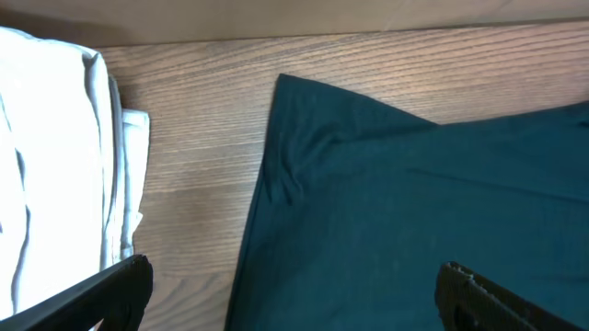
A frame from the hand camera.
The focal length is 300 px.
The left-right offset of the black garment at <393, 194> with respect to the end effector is 0.110 m to the right.
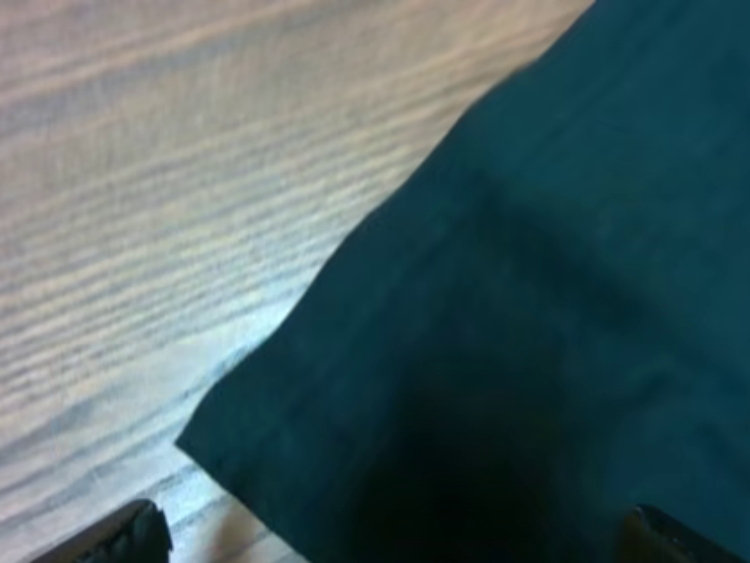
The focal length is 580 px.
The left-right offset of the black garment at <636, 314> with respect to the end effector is 0.063 m to the right.
